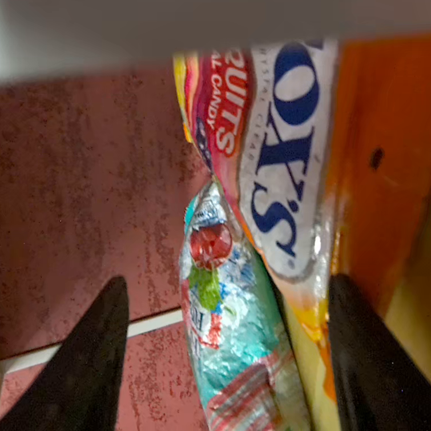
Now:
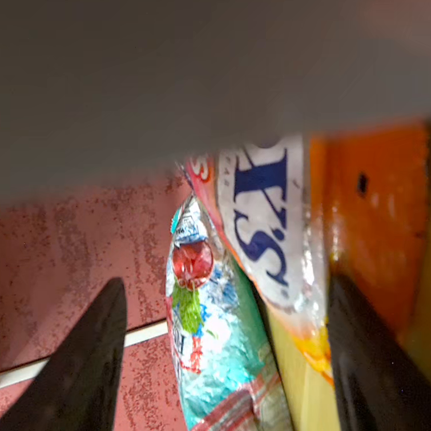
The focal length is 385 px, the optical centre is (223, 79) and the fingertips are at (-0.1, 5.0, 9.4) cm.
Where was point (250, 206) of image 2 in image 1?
[271, 178]
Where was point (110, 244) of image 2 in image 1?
[123, 233]
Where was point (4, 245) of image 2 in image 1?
[22, 231]
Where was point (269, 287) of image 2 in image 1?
[276, 258]
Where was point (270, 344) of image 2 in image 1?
[284, 323]
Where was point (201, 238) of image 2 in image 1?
[220, 221]
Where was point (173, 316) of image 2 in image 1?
[190, 296]
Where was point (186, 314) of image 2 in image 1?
[205, 292]
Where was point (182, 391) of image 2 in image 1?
[200, 366]
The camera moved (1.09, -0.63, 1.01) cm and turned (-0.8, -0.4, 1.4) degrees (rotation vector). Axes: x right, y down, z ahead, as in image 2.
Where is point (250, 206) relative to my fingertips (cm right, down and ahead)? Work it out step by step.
In image 1: (271, 178)
Lens distortion: small
Corrected for the turn = (271, 178) rotated by (0.8, 0.4, -1.4) degrees = (276, 171)
Shift in y = 171 - 206 = -35 px
Pixels from centre = 171 - 79 = 92 px
Depth = (focal length * move down - pixels from centre * move ahead) / shift = (385 * (-0.63) - 92 * 1.01) / (-35) = (-242.55 - 92.92) / (-35) = -335.47 / (-35) = 9.6 cm
Right of the camera ≈ 0.7 cm
Down from the camera ≈ 3.0 cm
From the fingertips = (right, down, depth) - fingertips = (0.7, 3.0, 9.6) - (-0.1, 5.0, 9.4) = (0.8, -2.0, 0.2) cm
Would the fingertips close on that exact spot? maybe
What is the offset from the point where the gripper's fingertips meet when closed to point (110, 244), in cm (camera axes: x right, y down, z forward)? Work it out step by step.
In image 1: (123, 233)
Lens distortion: small
Corrected for the turn = (123, 233) rotated by (0.8, 0.4, -1.4) degrees = (130, 229)
Shift in x = 130 - 110 = 20 px
Pixels from centre = 130 - 223 = -93 px
Depth = (focal length * move right - pixels from centre * move ahead) / shift = (385 * 1.09 - (-93) * 1.01) / 20 = (419.65 - (-93.93)) / 20 = 513.58 / 20 = 25.7 cm
Right of the camera ≈ -7.5 cm
Down from the camera ≈ 10.4 cm
From the fingertips = (right, down, depth) - fingertips = (-7.5, 10.4, 25.7) - (-0.1, 5.0, 9.4) = (-7.4, 5.4, 16.3) cm
Would the fingertips close on that exact spot? no
